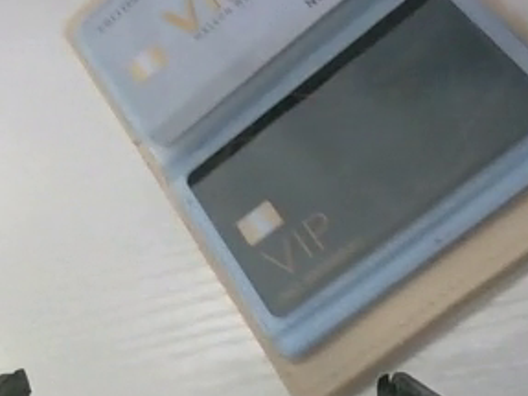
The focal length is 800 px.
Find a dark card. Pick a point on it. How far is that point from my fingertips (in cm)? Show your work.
Where the fingertips would meet: pixel (200, 387), depth ~ 15.0 cm
Dark card: pixel (422, 102), depth ~ 20.7 cm
Ahead = object depth - fingertip depth = 20.7 - 15.0 = 5.7 cm
Right of the fingertips ~ 5.7 cm
Down from the fingertips ~ -6.8 cm
Distance = sqrt(ahead**2 + right**2 + down**2) = sqrt(5.7**2 + 5.7**2 + (-6.8)**2) = 10.5 cm
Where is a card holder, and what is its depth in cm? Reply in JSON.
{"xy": [372, 170], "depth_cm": 20.9}
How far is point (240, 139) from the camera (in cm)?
22.6
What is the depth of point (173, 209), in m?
0.239
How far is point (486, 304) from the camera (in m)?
0.196
